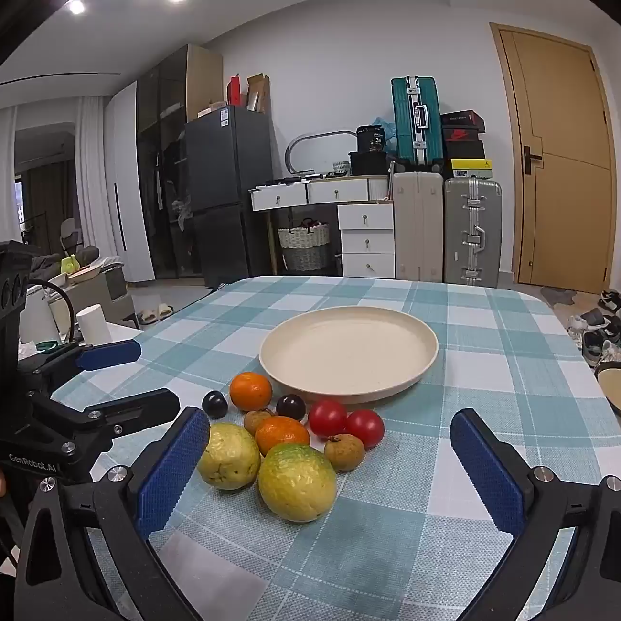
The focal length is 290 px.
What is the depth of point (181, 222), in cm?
227.9
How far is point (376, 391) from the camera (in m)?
0.236
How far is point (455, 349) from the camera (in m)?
0.335
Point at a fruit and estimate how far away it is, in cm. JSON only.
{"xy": [296, 477], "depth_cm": 14.6}
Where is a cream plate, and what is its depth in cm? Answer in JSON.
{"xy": [349, 354], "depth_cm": 34.0}
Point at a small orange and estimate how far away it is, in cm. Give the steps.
Pixel: (251, 389)
Opposite edges: (229, 391), (272, 391)
Size in pixels = 272 - 229 = 43 px
Actual size ≈ 4.0 cm
Depth = focal length × actual size / size in pixels = 290 × 4.0 / 43 = 27.0 cm
